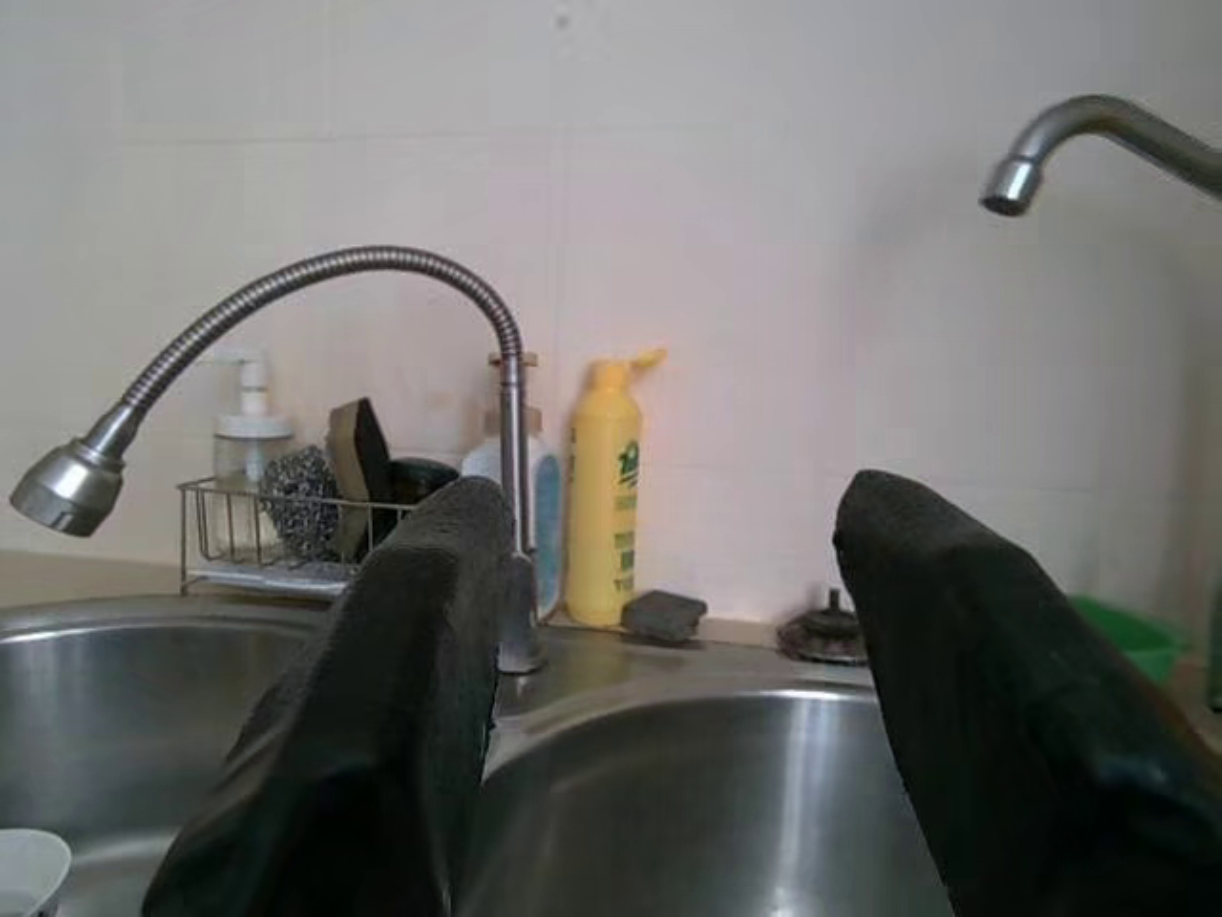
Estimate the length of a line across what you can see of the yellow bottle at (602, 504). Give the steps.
True span ≈ 19.4 cm
Opposite edges: (587, 626), (621, 359)
Apparent span = √((621 − 587)² + (626 − 359)²) = 269 px
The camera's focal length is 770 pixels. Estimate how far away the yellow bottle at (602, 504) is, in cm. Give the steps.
Depth = focal length × true span ÷ apparent span = 770 × 19.4 ÷ 269 = 55.5 cm
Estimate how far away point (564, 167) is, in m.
0.589
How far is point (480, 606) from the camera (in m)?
0.077
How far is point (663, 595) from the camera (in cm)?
58.5
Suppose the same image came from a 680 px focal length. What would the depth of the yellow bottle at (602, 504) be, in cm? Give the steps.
Depth = focal length × true span ÷ apparent span = 680 × 19.4 ÷ 269 = 49.0 cm
